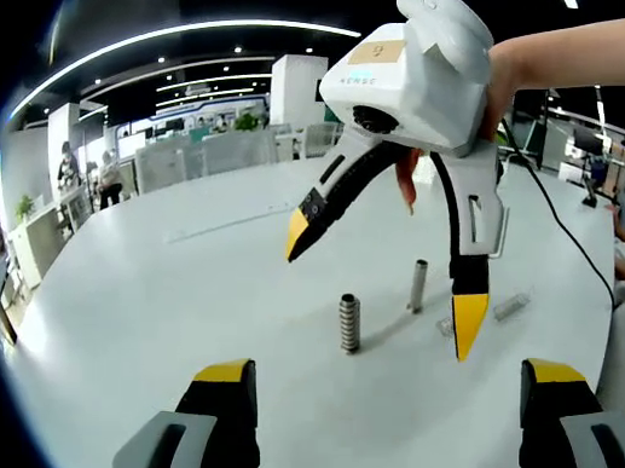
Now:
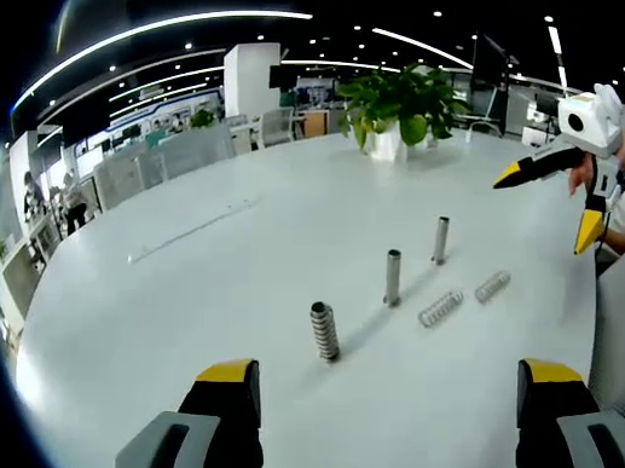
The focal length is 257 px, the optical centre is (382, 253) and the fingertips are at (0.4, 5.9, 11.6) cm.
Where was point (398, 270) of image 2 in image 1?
[423, 279]
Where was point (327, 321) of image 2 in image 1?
[354, 311]
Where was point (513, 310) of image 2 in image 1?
[528, 331]
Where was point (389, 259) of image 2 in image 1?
[417, 268]
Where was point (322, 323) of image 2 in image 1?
[349, 313]
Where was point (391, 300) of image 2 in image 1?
[414, 307]
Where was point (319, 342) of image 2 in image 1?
[344, 332]
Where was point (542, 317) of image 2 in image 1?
[555, 340]
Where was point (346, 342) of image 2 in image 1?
[367, 338]
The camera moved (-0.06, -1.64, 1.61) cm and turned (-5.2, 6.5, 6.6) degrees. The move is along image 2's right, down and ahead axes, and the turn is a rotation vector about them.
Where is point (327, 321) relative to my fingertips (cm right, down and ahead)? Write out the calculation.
Same point in image 1: (354, 311)
Lens distortion: small
Without the rotation = (354, 311) rotated by (5.2, -6.5, -6.6) degrees = (330, 292)
Disparity in y = 292 − 321 = -29 px
Pixels from centre = 292 − 253 = 39 px
Depth = (focal length × move down − pixels from centre × move ahead) ÷ disparity = (257 × (-1.64) − 39 × 1.61) ÷ (-29) = (-421.48 − 62.79) ÷ (-29) = -484.27 ÷ (-29) = 16.7 cm
Right of the camera ≈ -3.8 cm
Down from the camera ≈ 4.6 cm
From the fingertips = (right, down, depth) − fingertips = (-3.8, 4.6, 16.7) − (0.4, 5.9, 11.6) = (-4.2, -1.3, 5.1) cm
Would closing now pinch that exact spot? no
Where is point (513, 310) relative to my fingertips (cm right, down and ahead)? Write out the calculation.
Same point in image 1: (528, 331)
Lens distortion: too large to triangulate
Depth ≈ 23.6 cm
Right of the camera ≈ 13.5 cm
Down from the camera ≈ 5.8 cm
From the fingertips = (right, down, depth) − fingertips = (13.5, 5.8, 23.6) − (0.4, 5.9, 11.6) = (13.1, -0.1, 12.0) cm
Would closing now pinch that exact spot? no
